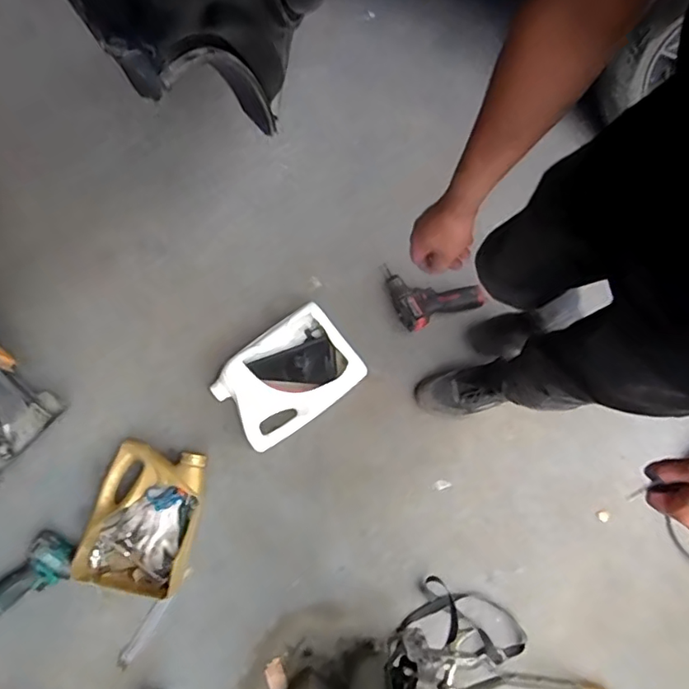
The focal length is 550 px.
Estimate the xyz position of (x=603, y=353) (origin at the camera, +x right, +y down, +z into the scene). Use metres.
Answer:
(0.286, 0.010, 0.605)

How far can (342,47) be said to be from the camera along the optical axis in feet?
4.84

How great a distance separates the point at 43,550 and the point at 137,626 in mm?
251

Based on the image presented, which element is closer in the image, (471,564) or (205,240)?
(471,564)

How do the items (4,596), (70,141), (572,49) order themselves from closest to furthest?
1. (572,49)
2. (4,596)
3. (70,141)

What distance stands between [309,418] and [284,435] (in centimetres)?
6.5

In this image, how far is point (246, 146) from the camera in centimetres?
142.7

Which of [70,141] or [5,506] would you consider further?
[70,141]

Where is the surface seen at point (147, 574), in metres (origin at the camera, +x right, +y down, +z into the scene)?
(-0.414, 0.484, 1.157)

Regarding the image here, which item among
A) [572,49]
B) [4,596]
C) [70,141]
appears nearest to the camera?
[572,49]

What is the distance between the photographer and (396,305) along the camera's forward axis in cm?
129.6

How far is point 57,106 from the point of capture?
4.531 feet

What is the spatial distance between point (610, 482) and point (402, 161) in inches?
36.09

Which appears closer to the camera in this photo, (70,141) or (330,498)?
(330,498)

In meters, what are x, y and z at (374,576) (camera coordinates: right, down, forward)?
(0.067, 0.515, 1.217)

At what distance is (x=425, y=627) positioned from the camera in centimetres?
116.2

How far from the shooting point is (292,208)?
1377 millimetres

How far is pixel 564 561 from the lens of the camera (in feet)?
4.00

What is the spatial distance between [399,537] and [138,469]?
0.59 m

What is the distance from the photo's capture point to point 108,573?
1156mm

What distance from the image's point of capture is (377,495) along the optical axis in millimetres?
1248

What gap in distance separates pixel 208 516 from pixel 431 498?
49.5cm

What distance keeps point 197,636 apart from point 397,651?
44.1 cm
